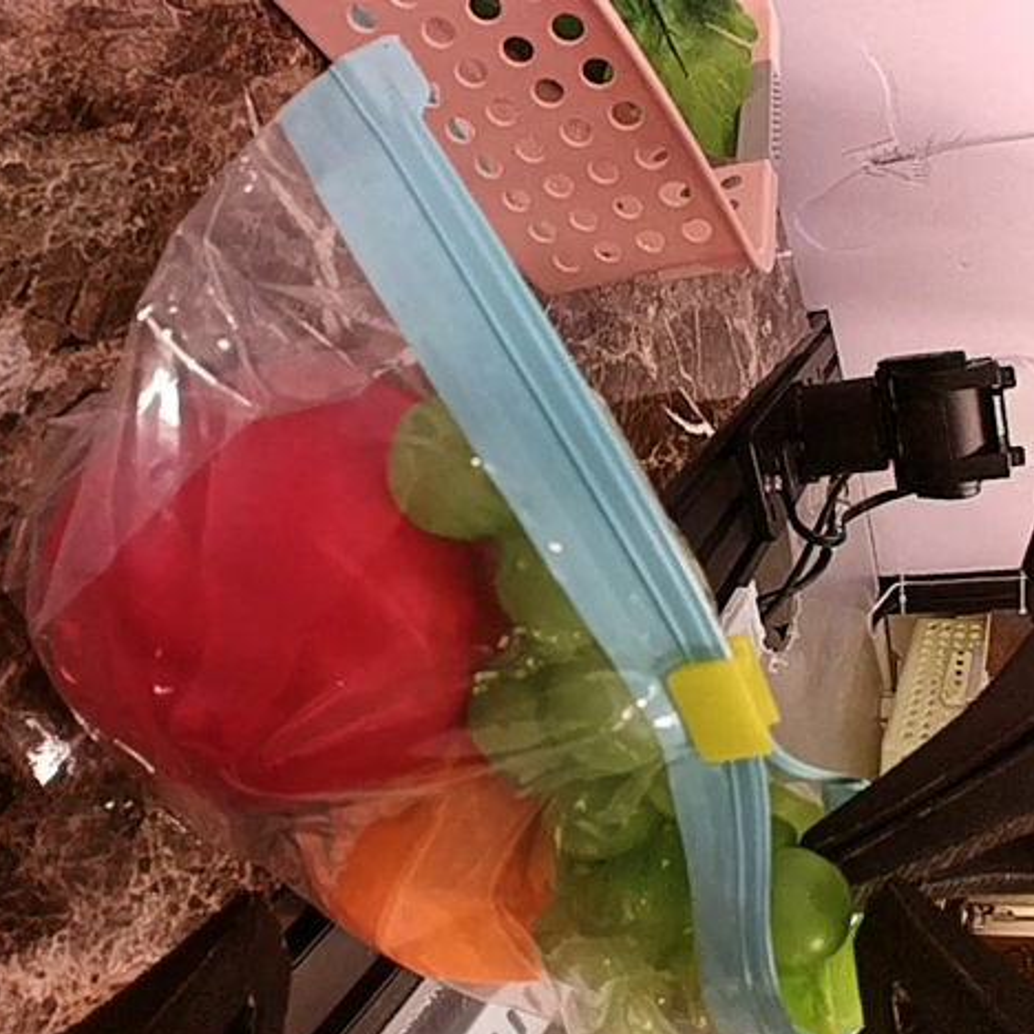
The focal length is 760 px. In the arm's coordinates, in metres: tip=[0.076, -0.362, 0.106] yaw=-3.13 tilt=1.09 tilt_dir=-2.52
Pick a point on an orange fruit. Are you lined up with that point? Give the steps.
Orange fruit: pixel (436, 876)
Spot straight below the gripper: (455, 904)
Error right in the image ~ -0.001 m
Error up in the image ~ 0.005 m
Image right, in the arm's axes = (cos(yaw), sin(yaw)) = (cos(-3.13), sin(-3.13)) = (-1.000, -0.012)
Image up, in the arm's axes = (-sin(yaw), cos(yaw)) = (0.012, -1.000)
Move = error right * image right + error up * image up = -0.001 * (-1.000, -0.012) + 0.005 * (0.012, -1.000) = (0.001, -0.005) m
Goal = tip + move = (0.076, -0.362) + (0.001, -0.005) = (0.077, -0.367) m
Length of the move = sqrt(0.001**2 + (-0.005)**2) = 0.005 m
Lined up (within 0.02 m)? 0.005 < 0.02, so yes
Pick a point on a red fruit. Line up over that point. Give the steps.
Red fruit: pixel (246, 597)
Spot straight below the gripper: (455, 904)
Error right in the image ~ -0.029 m
Error up in the image ~ 0.046 m
Image right, in the arm's axes = (cos(yaw), sin(yaw)) = (cos(-3.13), sin(-3.13)) = (-1.000, -0.012)
Image up, in the arm's axes = (-sin(yaw), cos(yaw)) = (0.012, -1.000)
Move = error right * image right + error up * image up = -0.029 * (-1.000, -0.012) + 0.046 * (0.012, -1.000) = (0.030, -0.046) m
Goal = tip + move = (0.076, -0.362) + (0.030, -0.046) = (0.106, -0.408) m
Length of the move = sqrt(0.030**2 + (-0.046)**2) = 0.055 m
Lined up already (within 0.02 m)? 0.055 >= 0.02, so no
